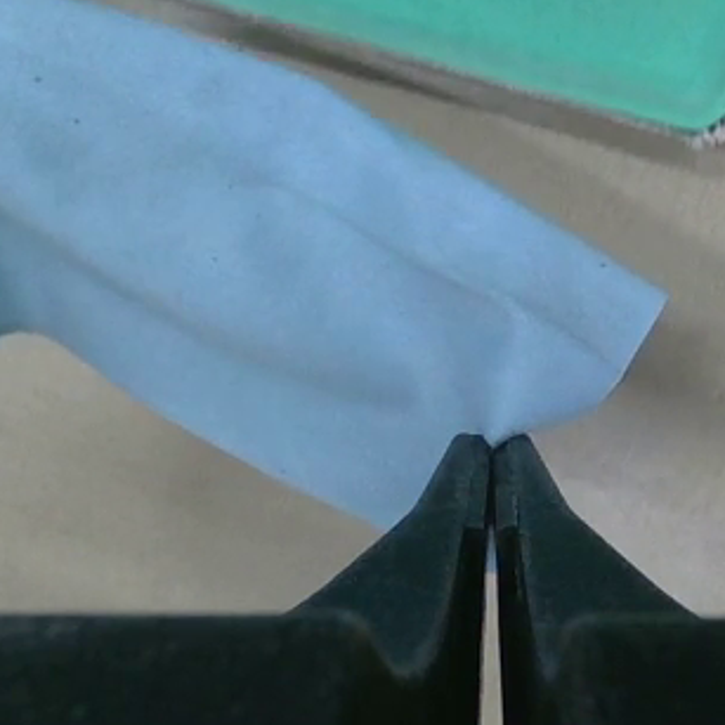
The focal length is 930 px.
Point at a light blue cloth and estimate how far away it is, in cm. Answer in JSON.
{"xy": [178, 208], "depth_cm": 14.7}
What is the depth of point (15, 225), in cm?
14.8
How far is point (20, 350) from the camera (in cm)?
22.8
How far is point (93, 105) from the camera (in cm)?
14.3
